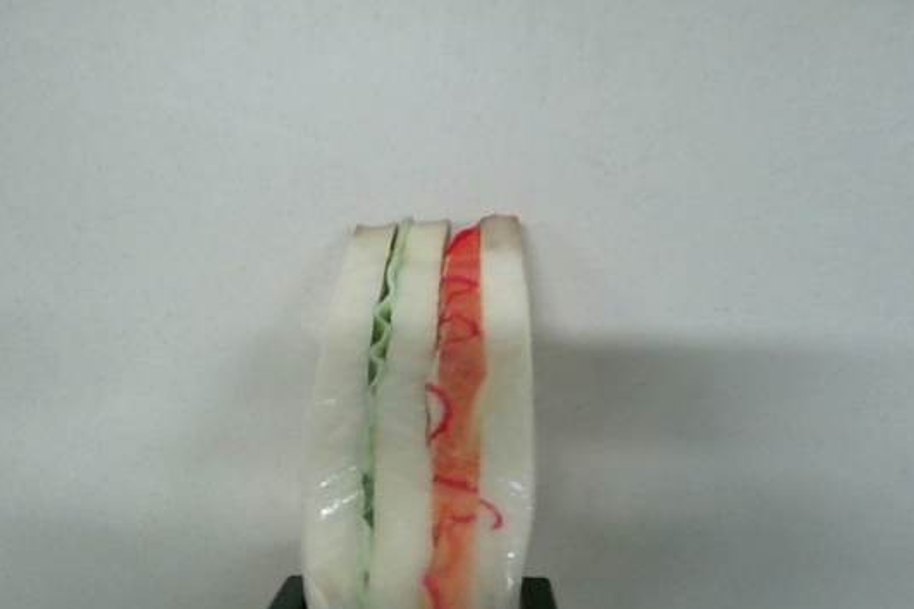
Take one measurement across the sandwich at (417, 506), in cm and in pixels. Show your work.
True span ~ 4.6 cm
Edges: (305, 506), (532, 506)
Span in the image = 532 - 305 = 227 px
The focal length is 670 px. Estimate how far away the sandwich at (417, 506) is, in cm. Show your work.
Distance = focal length * true span / span in the image = 670 * 4.6 / 227 = 13.6 cm
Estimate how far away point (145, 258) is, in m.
0.191
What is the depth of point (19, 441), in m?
0.204
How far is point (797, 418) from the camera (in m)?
0.205
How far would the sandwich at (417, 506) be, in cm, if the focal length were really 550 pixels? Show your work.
Distance = focal length * true span / span in the image = 550 * 4.6 / 227 = 11.1 cm
